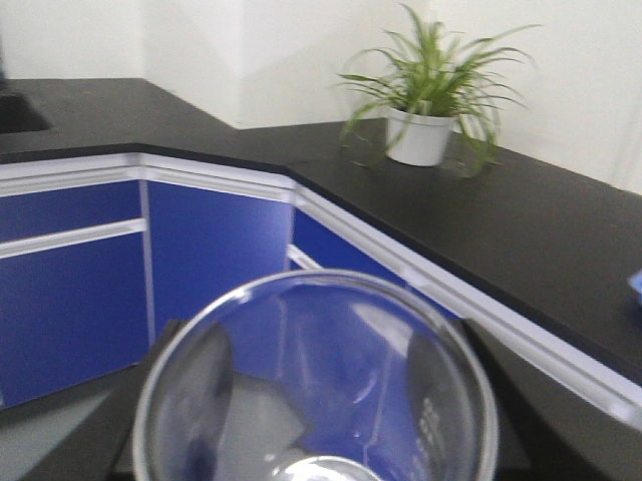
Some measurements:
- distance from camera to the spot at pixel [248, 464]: 0.3ft
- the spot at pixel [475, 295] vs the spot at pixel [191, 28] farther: the spot at pixel [191, 28]
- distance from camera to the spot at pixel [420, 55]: 4.0ft
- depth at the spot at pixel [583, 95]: 4.3ft
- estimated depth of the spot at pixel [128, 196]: 4.0ft
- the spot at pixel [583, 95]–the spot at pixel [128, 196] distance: 3.9ft
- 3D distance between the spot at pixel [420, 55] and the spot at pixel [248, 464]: 4.1ft
